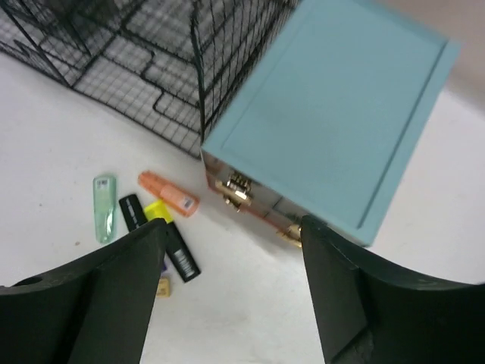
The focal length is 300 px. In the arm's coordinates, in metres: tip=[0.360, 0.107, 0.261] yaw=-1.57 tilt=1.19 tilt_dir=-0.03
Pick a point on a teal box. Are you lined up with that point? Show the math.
Teal box: pixel (322, 127)
Where the gripper would land if it went straight down: (225, 258)
Gap right in the picture ≈ 0.082 m
Gap up in the picture ≈ 0.102 m
Picture right, in the arm's axes = (cos(yaw), sin(yaw)) = (cos(-1.57), sin(-1.57)) = (0.001, -1.000)
Picture up, in the arm's axes = (-sin(yaw), cos(yaw)) = (1.000, 0.001)
Move = gap right × picture right + gap up × picture up = 0.082 × (0.001, -1.000) + 0.102 × (1.000, 0.001) = (0.102, -0.082) m
Target = tip + move = (0.360, 0.107) + (0.102, -0.082) = (0.462, 0.025) m
Length of the move = √(0.102² + (-0.082)²) = 0.131 m
Lined up (within 0.02 m)? 0.131 ≥ 0.02, so no
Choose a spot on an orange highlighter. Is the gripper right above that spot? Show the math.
Orange highlighter: pixel (179, 199)
Where the gripper would land if it went straight down: (225, 258)
Gap right in the picture ≈ -0.059 m
Gap up in the picture ≈ 0.071 m
Picture right, in the arm's axes = (cos(yaw), sin(yaw)) = (cos(-1.57), sin(-1.57)) = (0.001, -1.000)
Picture up, in the arm's axes = (-sin(yaw), cos(yaw)) = (1.000, 0.001)
Move = gap right × picture right + gap up × picture up = -0.059 × (0.001, -1.000) + 0.071 × (1.000, 0.001) = (0.071, 0.059) m
Target = tip + move = (0.360, 0.107) + (0.071, 0.059) = (0.431, 0.166) m
Length of the move = √(0.071² + 0.059²) = 0.092 m
Lined up (within 0.02 m)? 0.092 ≥ 0.02, so no
